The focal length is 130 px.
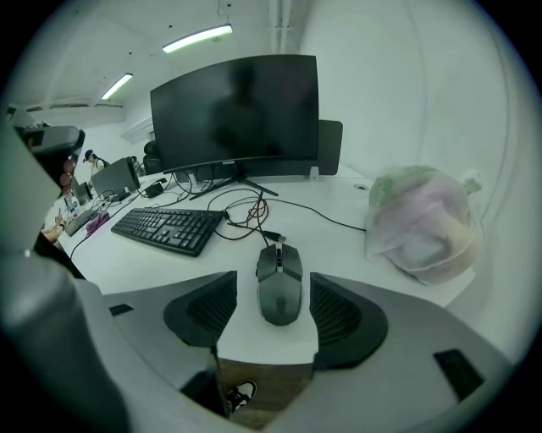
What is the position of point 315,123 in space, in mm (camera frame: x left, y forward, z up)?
(-140, 345, 289)

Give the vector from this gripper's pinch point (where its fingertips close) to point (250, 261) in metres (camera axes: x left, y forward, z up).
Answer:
(0.029, 0.104, -0.028)

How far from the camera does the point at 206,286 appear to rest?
0.202 feet

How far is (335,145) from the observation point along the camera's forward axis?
467 millimetres

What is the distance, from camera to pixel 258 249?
0.236 metres

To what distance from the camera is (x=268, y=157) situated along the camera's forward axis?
1.339 feet

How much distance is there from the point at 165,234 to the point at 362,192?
0.631 metres

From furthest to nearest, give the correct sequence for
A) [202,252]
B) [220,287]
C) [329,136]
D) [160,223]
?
[329,136] → [160,223] → [202,252] → [220,287]

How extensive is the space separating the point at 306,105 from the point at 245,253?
44.6 cm

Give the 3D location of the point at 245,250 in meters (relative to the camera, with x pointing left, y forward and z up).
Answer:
(0.049, 0.232, -0.068)

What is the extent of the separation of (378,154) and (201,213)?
79.2 cm

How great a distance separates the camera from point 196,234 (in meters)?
0.242

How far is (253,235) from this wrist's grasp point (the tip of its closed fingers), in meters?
0.164

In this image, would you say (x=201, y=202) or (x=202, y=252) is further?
(x=201, y=202)

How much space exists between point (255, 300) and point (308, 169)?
0.529 m

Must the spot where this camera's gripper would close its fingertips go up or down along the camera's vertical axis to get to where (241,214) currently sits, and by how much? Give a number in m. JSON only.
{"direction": "up", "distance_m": 0.054}

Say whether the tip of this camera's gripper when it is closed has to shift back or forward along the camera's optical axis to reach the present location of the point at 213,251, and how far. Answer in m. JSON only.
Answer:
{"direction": "forward", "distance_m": 0.124}

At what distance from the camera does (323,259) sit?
8.11 inches

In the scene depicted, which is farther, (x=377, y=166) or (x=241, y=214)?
(x=377, y=166)

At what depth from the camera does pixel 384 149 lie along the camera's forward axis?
0.447 metres

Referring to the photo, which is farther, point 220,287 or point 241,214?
point 241,214

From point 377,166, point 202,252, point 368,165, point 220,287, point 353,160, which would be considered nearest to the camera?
point 220,287

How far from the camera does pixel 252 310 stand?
14.3 cm

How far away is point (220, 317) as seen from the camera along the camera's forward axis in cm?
6.7

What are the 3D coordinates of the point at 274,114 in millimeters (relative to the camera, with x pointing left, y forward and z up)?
(-11, 336, 309)

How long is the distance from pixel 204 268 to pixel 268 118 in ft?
1.417

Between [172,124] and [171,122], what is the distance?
0.035 ft
